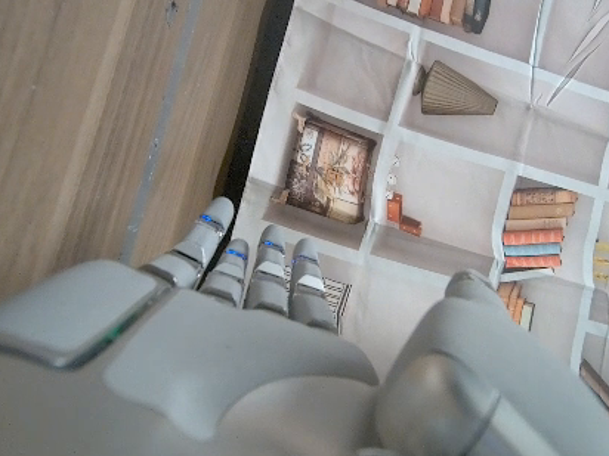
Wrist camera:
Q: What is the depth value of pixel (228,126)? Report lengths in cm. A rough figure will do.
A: 46 cm.
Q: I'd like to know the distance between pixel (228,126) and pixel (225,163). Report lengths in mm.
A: 51 mm.
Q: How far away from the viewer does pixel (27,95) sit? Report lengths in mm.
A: 148 mm.
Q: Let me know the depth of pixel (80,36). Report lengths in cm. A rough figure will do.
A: 17 cm.
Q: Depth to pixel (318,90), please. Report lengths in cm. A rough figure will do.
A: 49 cm.
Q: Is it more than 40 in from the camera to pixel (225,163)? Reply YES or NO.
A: NO.
